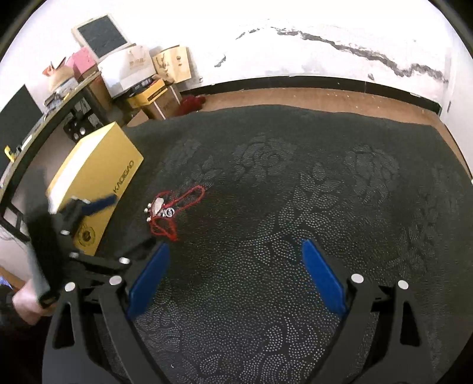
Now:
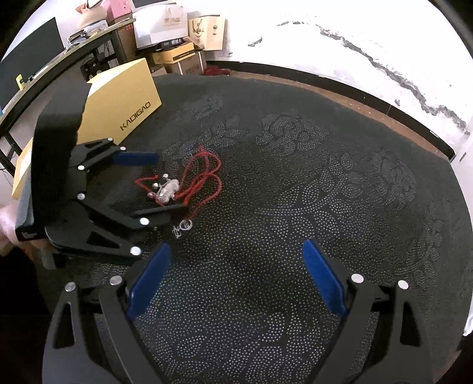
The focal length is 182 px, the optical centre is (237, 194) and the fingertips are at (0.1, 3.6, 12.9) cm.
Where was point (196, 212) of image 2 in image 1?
[191, 256]
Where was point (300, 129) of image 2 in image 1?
[269, 153]
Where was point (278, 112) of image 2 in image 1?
[247, 140]
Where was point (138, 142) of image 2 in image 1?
[132, 201]
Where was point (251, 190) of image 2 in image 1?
[233, 226]
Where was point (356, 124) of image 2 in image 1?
[325, 126]
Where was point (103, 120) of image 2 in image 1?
[97, 188]
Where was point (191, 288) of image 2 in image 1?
[200, 318]
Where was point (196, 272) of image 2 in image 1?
[202, 305]
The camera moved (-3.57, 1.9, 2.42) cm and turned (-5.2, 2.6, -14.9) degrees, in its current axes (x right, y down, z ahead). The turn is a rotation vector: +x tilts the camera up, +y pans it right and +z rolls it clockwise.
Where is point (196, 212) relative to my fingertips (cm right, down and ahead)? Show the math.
Same point in image 1: (191, 256)
Lens distortion: too large to triangulate
Depth by eye ≈ 17.7 cm
Right of the camera ≈ -4.1 cm
Down from the camera ≈ 1.9 cm
Offset = (right, down, depth) − fingertips = (-4.1, 1.9, 17.7) − (0.1, 3.6, 12.9) = (-4.2, -1.7, 4.8) cm
Would the fingertips close on that exact spot? no
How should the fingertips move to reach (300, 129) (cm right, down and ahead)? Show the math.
Same point in image 1: (269, 153)
Lens distortion: too large to triangulate
Depth by eye ≈ 23.0 cm
Right of the camera ≈ 8.7 cm
Down from the camera ≈ -8.9 cm
Offset = (right, down, depth) − fingertips = (8.7, -8.9, 23.0) − (0.1, 3.6, 12.9) = (8.6, -12.5, 10.1) cm
Would the fingertips close on that exact spot? no
